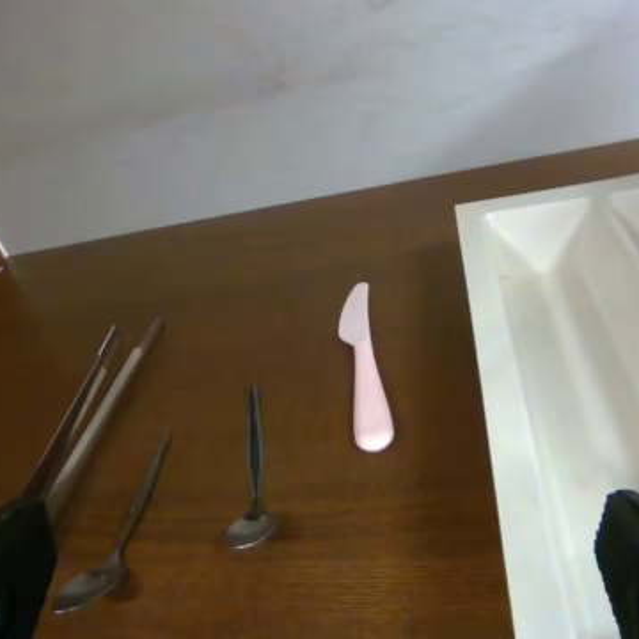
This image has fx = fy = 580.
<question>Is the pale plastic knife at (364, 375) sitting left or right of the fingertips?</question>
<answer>Pretty sure it's right.</answer>
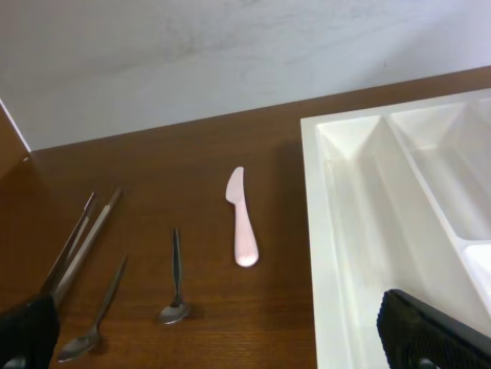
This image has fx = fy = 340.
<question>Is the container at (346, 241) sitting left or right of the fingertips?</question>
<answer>Pretty sure it's right.</answer>
